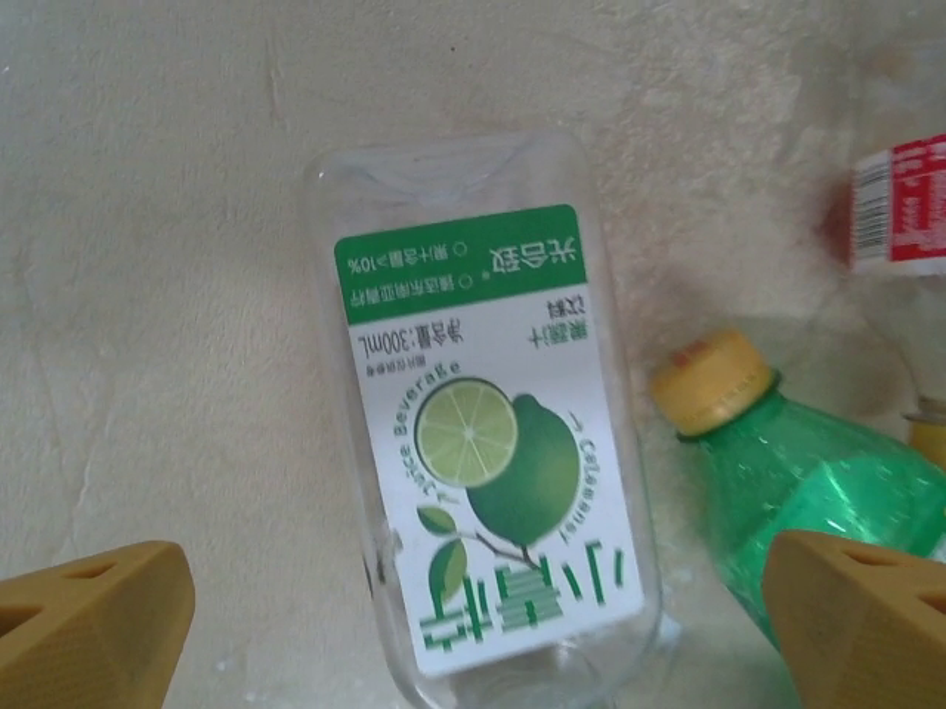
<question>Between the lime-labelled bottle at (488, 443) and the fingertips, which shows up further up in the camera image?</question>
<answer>the lime-labelled bottle at (488, 443)</answer>
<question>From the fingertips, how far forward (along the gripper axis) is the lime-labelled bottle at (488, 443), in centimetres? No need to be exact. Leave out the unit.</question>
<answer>3</answer>
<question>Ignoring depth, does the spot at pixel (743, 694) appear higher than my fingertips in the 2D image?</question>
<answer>no</answer>
